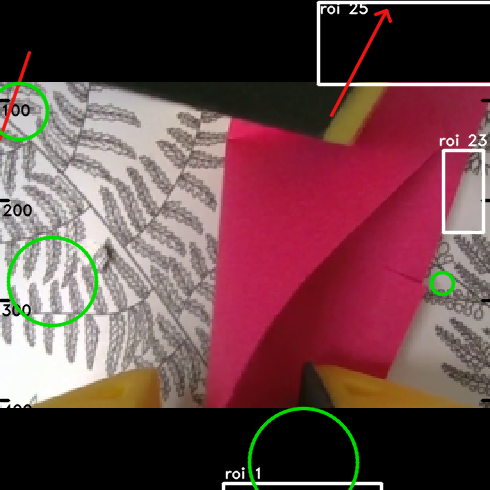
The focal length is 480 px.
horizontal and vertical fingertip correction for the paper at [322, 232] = 1.8cm to the right / 2.7cm up.
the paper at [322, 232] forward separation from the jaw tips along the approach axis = 1.5cm.
